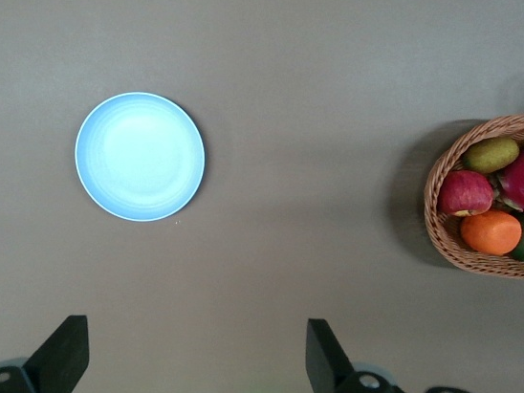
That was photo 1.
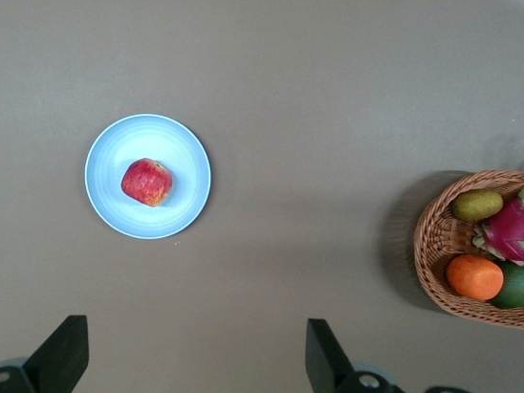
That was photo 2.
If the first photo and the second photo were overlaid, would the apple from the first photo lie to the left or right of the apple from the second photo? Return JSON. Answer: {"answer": "right"}
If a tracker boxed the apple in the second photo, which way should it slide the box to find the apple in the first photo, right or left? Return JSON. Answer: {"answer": "right"}
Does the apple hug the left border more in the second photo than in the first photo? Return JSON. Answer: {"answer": "yes"}
